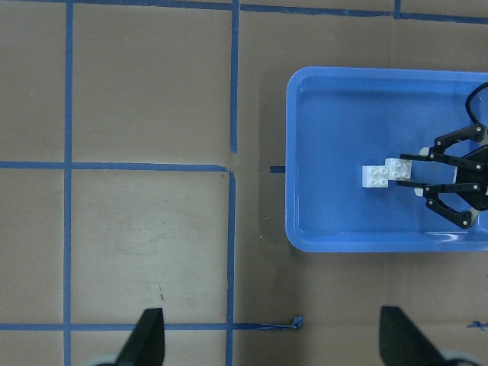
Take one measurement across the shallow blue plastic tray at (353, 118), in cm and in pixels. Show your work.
Actual size: about 26.3 cm
Opposite edges: (386, 69), (386, 251)
Size in the image = 251 - 69 = 182 px
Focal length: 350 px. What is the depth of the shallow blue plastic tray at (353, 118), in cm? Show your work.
Depth = focal length * actual size / size in the image = 350 * 26.3 / 182 = 50.6 cm
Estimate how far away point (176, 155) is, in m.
0.526
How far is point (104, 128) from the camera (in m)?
0.520
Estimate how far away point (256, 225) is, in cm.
53.5
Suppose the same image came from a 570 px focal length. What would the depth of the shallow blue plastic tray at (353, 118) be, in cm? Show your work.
Depth = focal length * actual size / size in the image = 570 * 26.3 / 182 = 82.4 cm
